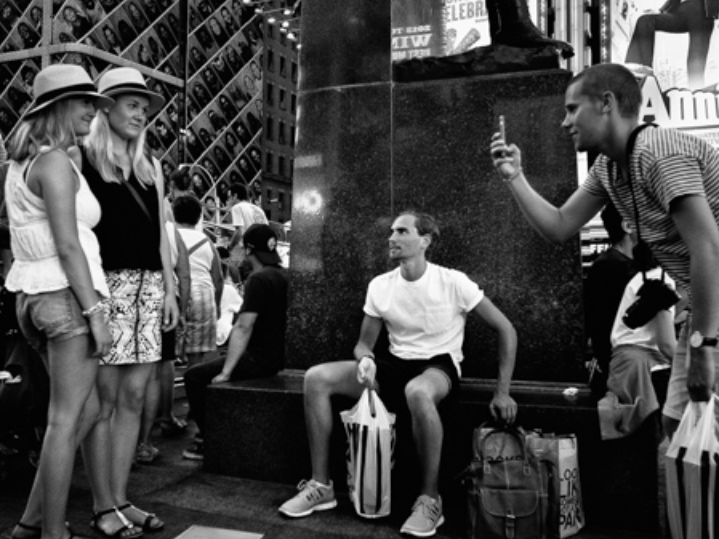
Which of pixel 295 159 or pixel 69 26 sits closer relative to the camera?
pixel 295 159

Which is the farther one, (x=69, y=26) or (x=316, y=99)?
(x=69, y=26)

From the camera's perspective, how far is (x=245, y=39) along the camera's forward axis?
45573mm

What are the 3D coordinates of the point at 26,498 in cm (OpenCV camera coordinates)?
(-202, 139, 417)

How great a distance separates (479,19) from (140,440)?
13.0m

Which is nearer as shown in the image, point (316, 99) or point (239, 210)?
point (316, 99)

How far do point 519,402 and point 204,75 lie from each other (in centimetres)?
4107

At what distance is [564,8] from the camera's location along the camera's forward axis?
2072cm

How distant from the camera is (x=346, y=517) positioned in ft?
12.8

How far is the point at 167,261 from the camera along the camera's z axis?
12.1 feet

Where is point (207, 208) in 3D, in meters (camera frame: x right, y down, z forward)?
(-4.59, -1.83, 21.20)

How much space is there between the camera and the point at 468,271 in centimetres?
477

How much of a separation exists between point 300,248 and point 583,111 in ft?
8.76

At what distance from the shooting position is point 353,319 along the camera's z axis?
4957 mm

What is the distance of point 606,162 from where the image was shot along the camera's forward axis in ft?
10.1

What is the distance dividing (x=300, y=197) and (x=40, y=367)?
216cm

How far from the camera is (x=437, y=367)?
4.07 metres

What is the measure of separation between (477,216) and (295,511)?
7.36 feet

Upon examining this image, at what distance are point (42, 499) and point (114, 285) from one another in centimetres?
105

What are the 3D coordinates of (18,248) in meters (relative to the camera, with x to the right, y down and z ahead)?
(-1.53, -0.09, 3.12)

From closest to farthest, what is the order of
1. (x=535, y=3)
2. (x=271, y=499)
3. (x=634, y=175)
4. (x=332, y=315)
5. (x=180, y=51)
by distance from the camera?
(x=634, y=175), (x=271, y=499), (x=332, y=315), (x=535, y=3), (x=180, y=51)

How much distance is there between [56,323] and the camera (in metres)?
3.05

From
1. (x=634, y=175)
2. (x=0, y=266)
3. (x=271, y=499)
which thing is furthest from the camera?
(x=0, y=266)
